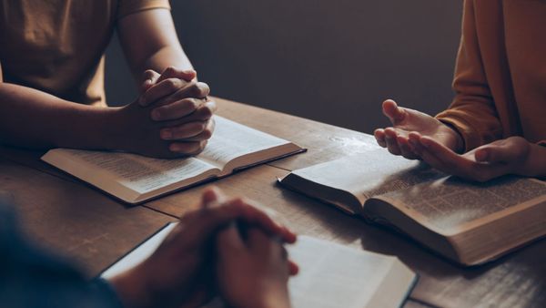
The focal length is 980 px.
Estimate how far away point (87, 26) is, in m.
1.350
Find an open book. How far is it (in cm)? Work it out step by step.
Location: (171, 172)
Opposite edges: (42, 159), (302, 148)
Apparent span = sqrt((302 - 42)^2 + (159 - 148)^2) = 260 px
True span ≈ 28.0 cm
Distance from the camera = focal length * true span / apparent span = 980 * 28.0 / 260 = 105.5 cm
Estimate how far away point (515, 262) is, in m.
0.866
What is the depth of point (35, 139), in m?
1.113
